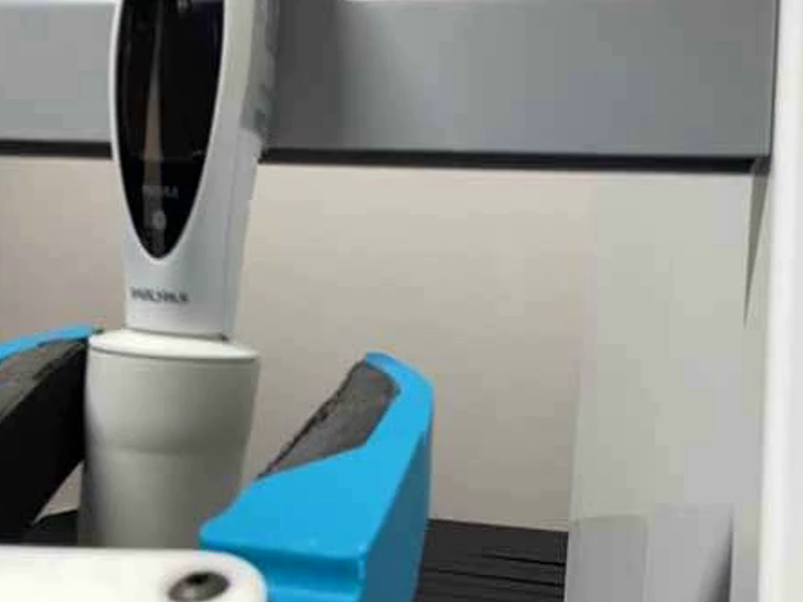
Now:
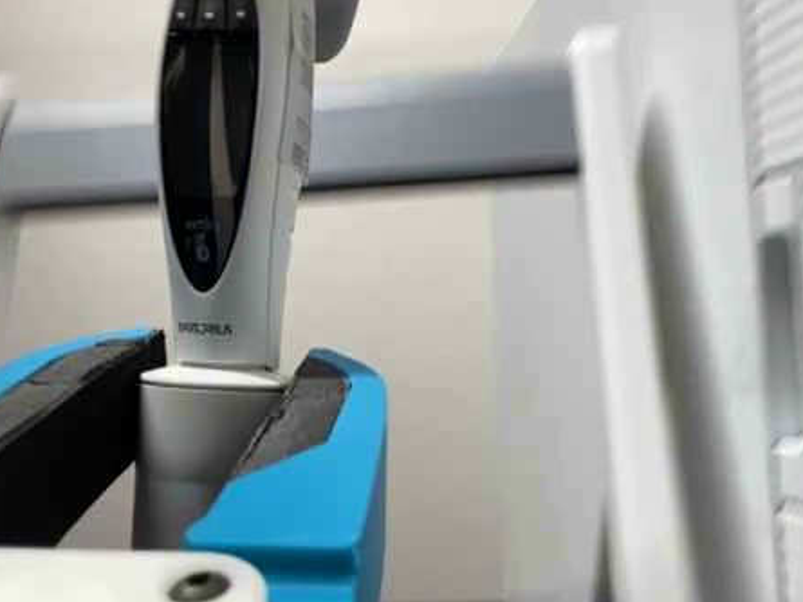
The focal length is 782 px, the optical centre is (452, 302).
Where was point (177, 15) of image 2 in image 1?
moved
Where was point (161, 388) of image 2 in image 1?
moved
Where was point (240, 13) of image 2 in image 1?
moved
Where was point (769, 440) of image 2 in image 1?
out of view
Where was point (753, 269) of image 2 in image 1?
out of view
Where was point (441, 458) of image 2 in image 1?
[517, 349]
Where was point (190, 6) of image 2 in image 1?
moved
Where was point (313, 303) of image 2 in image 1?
hidden
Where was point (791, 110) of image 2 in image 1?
out of view
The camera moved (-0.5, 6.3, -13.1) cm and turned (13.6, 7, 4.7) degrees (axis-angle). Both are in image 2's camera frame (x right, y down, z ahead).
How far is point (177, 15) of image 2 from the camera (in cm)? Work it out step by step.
In image 1: it moved, so can't triangulate
Depth by eye ≈ 12.2 cm
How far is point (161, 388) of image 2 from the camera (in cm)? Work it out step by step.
In image 1: it moved, so can't triangulate
Depth by eye ≈ 12.3 cm
